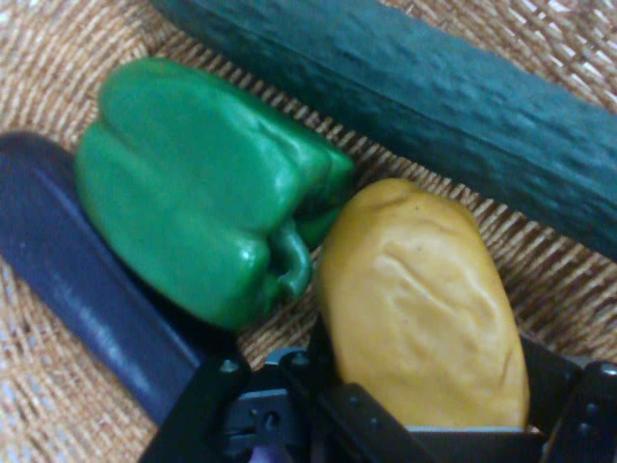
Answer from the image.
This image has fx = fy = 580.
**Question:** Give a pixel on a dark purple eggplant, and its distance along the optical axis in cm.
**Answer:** (68, 261), 19 cm

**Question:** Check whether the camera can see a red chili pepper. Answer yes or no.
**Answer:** no

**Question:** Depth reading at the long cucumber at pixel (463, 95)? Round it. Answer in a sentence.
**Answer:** The distance between the camera and the long cucumber at pixel (463, 95) comes out to 16 cm.

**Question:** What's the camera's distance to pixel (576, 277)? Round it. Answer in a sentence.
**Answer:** As far as I can tell, pixel (576, 277) is 20 cm from the camera.

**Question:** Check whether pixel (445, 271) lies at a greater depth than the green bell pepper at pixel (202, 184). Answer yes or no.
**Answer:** no

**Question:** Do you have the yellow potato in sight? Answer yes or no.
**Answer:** yes

